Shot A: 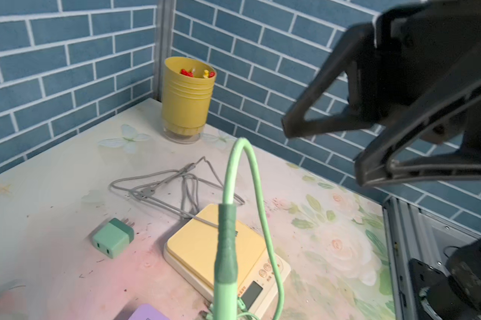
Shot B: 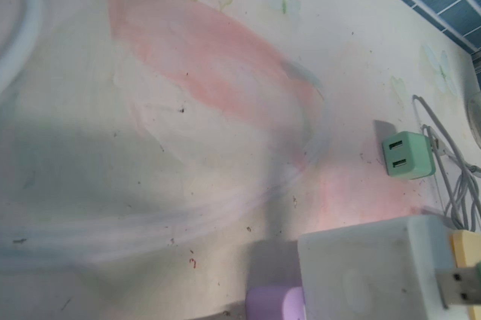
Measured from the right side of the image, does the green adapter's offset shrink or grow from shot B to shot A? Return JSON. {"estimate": "grow"}
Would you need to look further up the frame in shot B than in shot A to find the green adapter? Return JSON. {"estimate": "yes"}
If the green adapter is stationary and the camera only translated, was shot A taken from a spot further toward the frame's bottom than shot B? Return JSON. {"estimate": "no"}
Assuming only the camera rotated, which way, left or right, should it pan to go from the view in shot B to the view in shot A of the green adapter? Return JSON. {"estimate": "right"}
